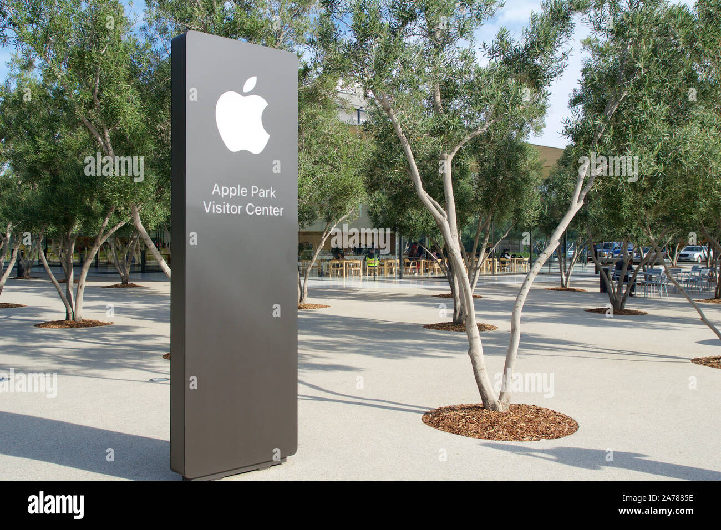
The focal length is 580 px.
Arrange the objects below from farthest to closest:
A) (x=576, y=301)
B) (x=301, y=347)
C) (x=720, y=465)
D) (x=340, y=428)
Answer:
1. (x=576, y=301)
2. (x=301, y=347)
3. (x=340, y=428)
4. (x=720, y=465)

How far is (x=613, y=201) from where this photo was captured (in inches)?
321

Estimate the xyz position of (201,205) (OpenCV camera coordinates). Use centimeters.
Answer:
(-114, -43, 418)

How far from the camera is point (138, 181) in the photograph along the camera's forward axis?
884cm

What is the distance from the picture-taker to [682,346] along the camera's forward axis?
1049cm

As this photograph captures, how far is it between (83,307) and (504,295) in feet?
45.5

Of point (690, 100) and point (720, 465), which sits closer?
point (720, 465)

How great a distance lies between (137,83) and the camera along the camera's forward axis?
29.7 ft

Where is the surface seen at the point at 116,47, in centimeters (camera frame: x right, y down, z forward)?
(-352, -313, 837)

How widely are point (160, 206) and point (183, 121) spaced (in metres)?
7.46

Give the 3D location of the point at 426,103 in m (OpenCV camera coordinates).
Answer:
(0.93, -2.28, 8.24)

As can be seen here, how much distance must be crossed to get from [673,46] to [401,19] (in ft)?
9.88

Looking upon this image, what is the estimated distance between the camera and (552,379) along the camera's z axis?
775 cm

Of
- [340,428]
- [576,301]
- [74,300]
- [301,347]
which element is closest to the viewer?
[340,428]

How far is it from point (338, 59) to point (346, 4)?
0.61 m

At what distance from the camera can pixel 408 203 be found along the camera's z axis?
12398 mm

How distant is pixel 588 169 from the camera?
6.19m

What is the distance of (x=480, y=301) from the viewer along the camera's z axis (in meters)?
18.4

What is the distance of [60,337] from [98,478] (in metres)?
8.14

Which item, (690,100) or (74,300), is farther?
(74,300)

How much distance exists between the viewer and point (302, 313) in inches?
620

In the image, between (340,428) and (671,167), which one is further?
(671,167)

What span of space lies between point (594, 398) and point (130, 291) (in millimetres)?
18678
